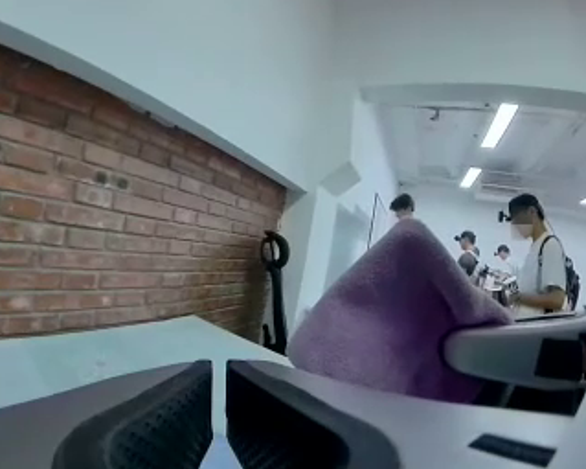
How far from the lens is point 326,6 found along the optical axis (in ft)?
5.116

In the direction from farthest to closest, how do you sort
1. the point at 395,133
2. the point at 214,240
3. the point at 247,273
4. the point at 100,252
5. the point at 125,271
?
the point at 395,133, the point at 247,273, the point at 214,240, the point at 125,271, the point at 100,252

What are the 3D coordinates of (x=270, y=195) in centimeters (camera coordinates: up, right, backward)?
(20.7, -11.4, -148.8)

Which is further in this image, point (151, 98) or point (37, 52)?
point (151, 98)

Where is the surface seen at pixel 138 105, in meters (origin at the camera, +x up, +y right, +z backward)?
(0.353, -0.400, -0.623)

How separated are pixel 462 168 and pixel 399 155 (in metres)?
1.172

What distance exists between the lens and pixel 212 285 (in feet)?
3.668

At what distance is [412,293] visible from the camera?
0.188 m

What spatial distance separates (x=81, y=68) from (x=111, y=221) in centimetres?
41.0

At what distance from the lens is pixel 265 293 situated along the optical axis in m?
1.571

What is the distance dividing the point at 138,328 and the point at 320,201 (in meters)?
1.186

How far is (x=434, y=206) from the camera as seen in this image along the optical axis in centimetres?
539.3

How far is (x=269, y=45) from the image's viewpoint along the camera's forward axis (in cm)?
102.0

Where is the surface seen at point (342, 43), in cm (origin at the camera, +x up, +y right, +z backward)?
(120.7, 37.5, -161.0)

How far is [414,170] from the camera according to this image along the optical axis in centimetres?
500.6

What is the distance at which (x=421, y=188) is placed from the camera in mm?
5482

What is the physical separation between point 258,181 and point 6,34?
1.140m

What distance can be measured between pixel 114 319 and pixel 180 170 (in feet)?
1.761

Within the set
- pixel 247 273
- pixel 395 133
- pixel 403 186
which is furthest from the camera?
pixel 403 186

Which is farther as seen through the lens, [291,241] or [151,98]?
[291,241]

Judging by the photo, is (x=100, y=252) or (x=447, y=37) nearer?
(x=100, y=252)

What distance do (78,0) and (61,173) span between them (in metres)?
0.403

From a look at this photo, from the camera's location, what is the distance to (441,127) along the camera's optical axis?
3.708 meters
